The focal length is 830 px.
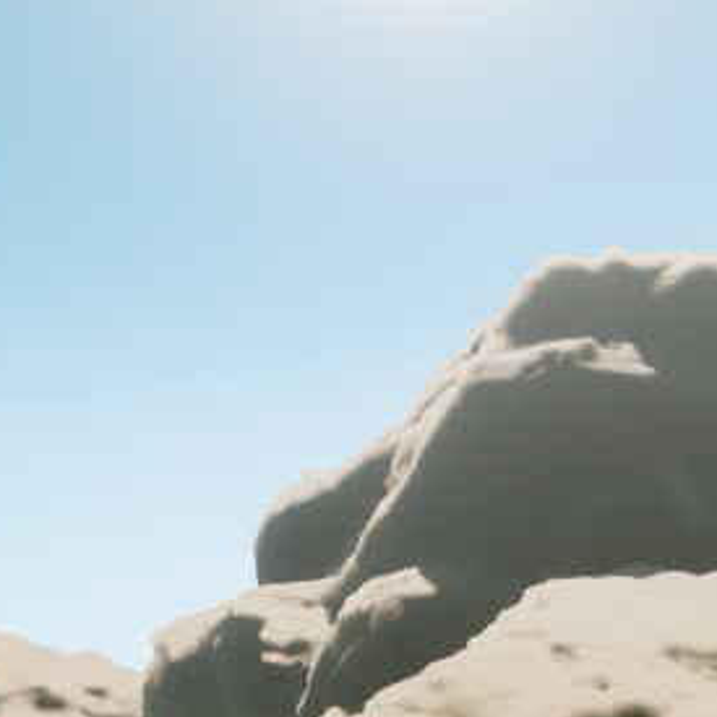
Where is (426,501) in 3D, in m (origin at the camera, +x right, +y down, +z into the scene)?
(4.45, 10.86, 68.66)

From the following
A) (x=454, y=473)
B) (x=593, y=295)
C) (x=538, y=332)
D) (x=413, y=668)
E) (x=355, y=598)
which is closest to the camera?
(x=413, y=668)

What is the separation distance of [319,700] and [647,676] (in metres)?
31.8

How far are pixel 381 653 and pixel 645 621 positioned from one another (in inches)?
915

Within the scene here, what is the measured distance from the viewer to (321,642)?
6348 centimetres

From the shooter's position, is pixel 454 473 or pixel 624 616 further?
pixel 454 473

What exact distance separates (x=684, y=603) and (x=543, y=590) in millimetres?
6328

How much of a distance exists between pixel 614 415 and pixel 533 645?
3518 cm

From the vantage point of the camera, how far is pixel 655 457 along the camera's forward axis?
62.1m

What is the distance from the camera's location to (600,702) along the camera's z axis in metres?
28.7

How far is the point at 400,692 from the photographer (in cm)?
3181

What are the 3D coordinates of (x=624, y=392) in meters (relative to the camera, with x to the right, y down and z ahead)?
(18.16, 2.09, 66.36)

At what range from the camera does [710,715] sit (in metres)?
28.4

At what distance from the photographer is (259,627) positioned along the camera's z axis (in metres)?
63.0

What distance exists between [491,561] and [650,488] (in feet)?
36.2

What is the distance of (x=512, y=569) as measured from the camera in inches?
2360

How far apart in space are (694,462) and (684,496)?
7.42 metres

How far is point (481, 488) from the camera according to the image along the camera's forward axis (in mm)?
66335

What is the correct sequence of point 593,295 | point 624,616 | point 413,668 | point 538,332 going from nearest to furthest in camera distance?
point 624,616 → point 413,668 → point 538,332 → point 593,295

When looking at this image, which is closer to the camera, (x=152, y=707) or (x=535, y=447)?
(x=535, y=447)

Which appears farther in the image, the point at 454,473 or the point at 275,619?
the point at 454,473

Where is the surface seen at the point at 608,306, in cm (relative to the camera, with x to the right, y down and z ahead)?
(2049, -489, 7847)

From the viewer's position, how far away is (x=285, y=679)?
2417 inches
